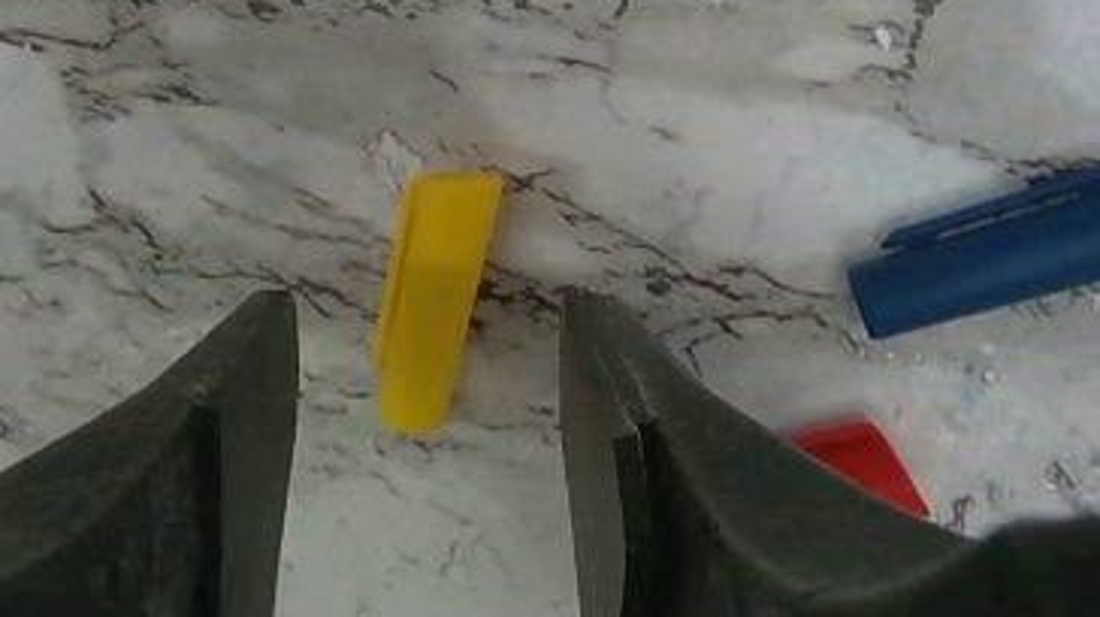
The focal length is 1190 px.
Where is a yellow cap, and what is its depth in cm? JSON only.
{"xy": [448, 219], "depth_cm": 17.4}
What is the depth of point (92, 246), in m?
0.197
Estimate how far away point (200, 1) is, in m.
0.183
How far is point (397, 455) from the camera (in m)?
0.193
